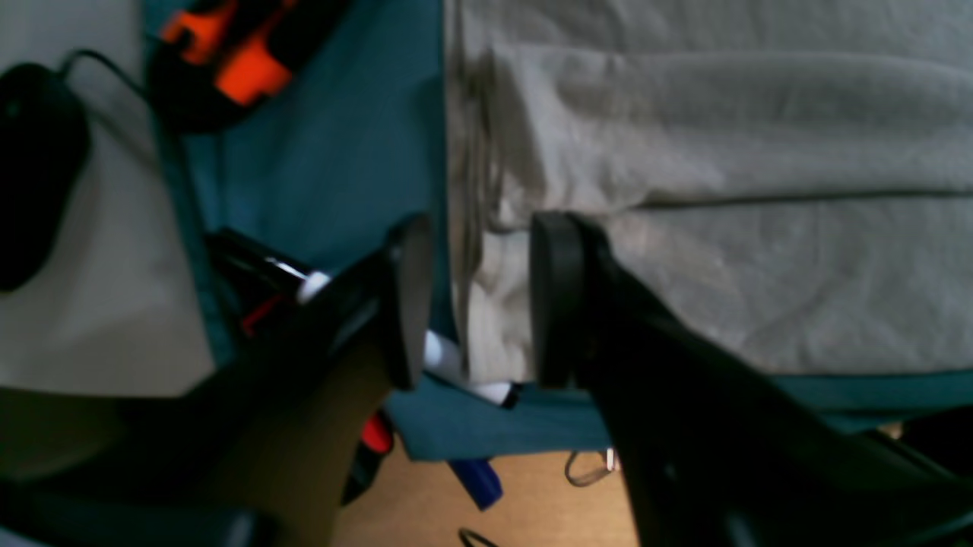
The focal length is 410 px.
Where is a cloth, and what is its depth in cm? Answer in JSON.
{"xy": [748, 126], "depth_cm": 17.5}
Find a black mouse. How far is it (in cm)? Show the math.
Position in the image: (45, 137)
Opposite edges: (45, 67), (45, 260)
Size in the image = 260 - 67 = 193 px
True size ~ 8.6 cm
Depth = focal length * true size / size in the image = 410 * 8.6 / 193 = 18.3 cm
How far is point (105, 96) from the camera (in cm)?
18.0
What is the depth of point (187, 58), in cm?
15.9
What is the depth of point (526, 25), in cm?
17.1
